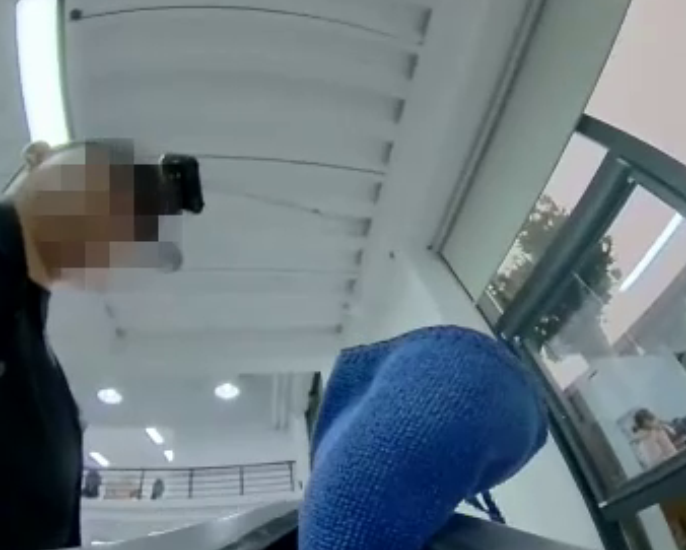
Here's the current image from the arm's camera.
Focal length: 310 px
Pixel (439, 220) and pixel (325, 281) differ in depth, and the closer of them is pixel (439, 220).
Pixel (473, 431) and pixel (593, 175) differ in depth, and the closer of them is pixel (473, 431).
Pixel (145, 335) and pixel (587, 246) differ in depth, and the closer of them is pixel (587, 246).
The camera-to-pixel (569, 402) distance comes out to 94.7 centimetres.
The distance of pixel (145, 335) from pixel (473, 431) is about 262.9 centimetres.
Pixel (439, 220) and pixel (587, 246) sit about 83.6 centimetres from each other.
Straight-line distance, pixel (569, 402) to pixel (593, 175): 84.6 centimetres.
